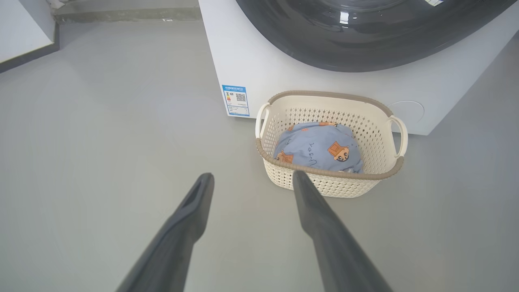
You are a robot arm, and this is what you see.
| object width the blue label sticker | 6.5 cm. |
| deeper object, the clothes vs the blue label sticker | The blue label sticker. |
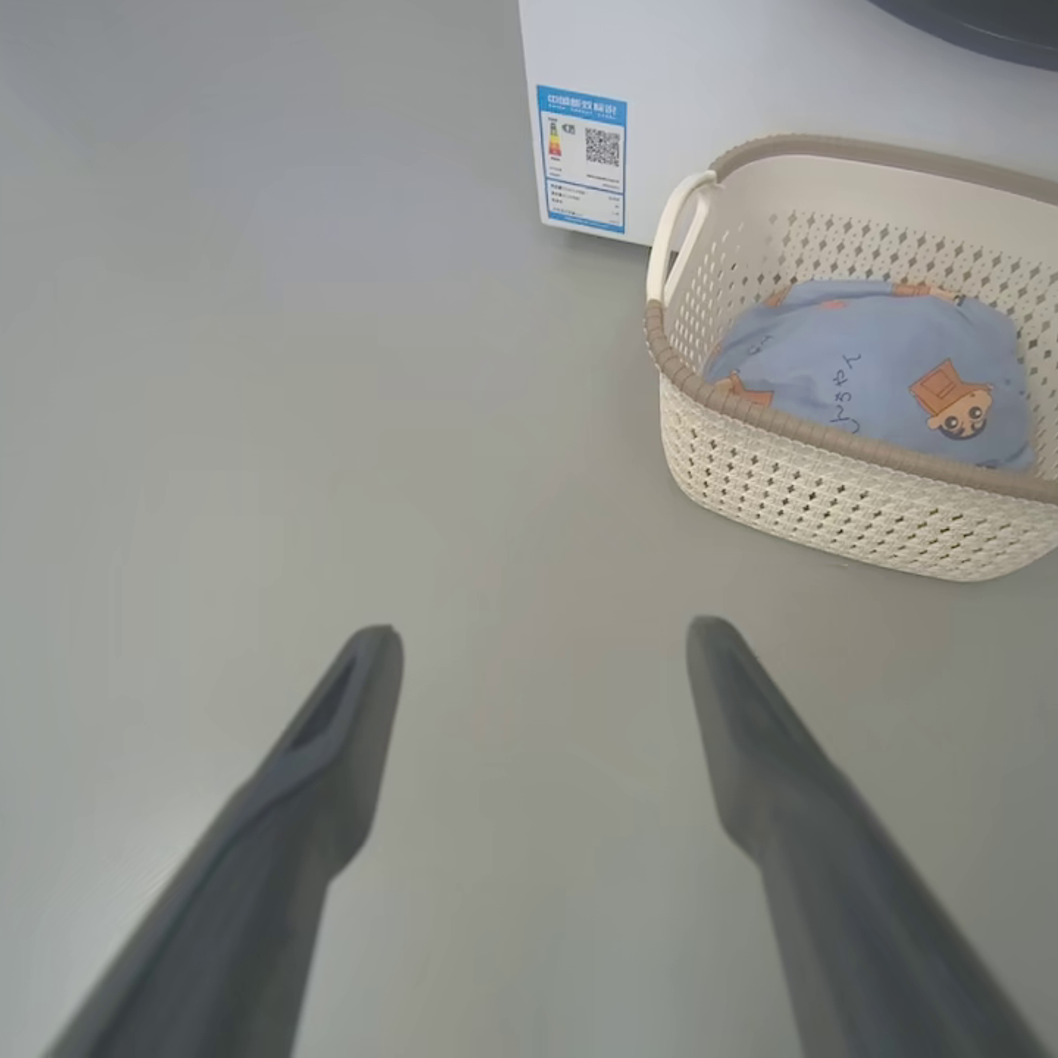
| deeper object, the white washing machine vs the blue label sticker | The blue label sticker. |
